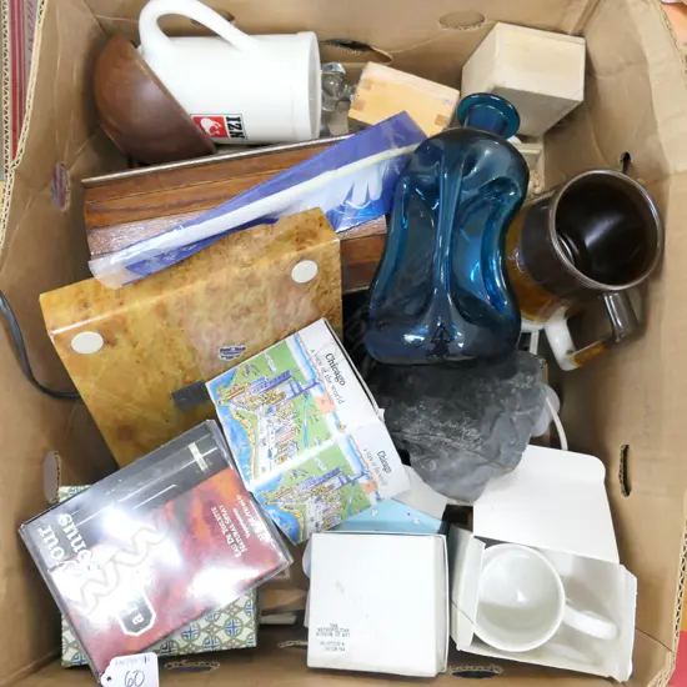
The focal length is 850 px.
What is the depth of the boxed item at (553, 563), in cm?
69.0
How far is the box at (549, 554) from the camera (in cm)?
69.0
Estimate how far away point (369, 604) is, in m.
0.651
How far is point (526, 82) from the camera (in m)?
0.655
